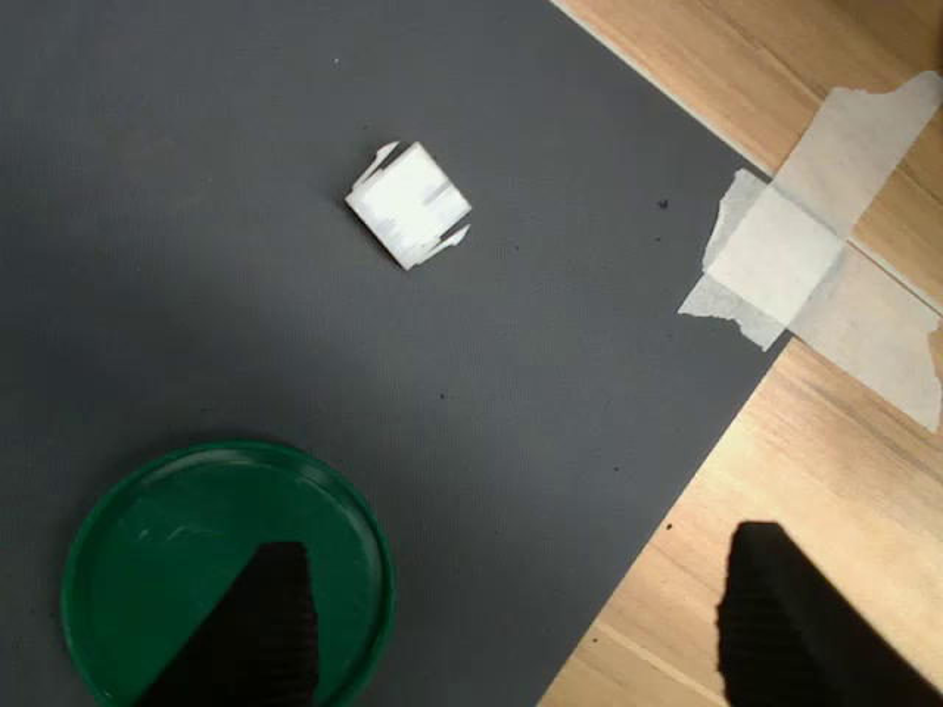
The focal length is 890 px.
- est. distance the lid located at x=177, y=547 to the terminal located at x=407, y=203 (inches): 4.5
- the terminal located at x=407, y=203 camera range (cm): 24.1
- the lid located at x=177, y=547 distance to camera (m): 0.248
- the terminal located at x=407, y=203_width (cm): 3.0
